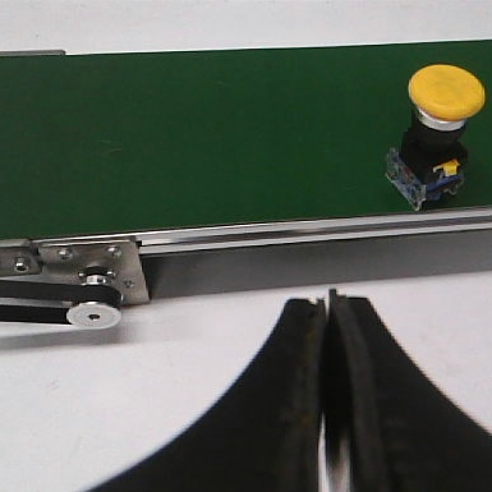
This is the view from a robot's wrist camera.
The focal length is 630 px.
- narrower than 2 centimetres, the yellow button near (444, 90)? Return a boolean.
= False
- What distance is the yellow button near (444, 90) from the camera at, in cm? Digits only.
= 31.7
